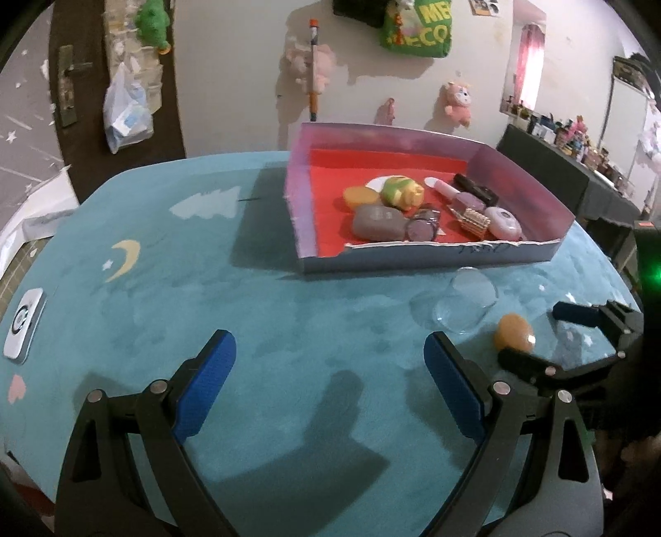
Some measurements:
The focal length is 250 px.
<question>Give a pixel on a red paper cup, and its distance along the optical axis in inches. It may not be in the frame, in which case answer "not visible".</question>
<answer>not visible</answer>
